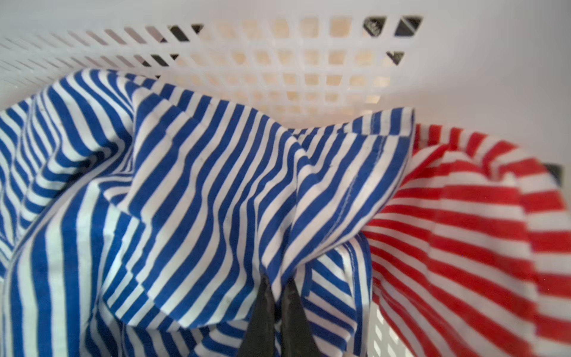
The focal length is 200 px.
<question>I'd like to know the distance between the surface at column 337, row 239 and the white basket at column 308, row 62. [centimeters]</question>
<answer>~7.5 centimeters.</answer>
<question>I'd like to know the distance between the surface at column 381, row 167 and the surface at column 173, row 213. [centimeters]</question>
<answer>~9.4 centimeters.</answer>
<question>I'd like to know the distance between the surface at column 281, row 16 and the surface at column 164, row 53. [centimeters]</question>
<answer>~5.7 centimeters.</answer>
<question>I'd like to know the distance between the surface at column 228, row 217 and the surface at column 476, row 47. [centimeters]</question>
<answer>~11.5 centimeters.</answer>
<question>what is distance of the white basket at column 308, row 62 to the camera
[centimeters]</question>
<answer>~8.2 centimeters.</answer>
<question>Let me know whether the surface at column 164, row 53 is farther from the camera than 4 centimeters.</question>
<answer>Yes.</answer>
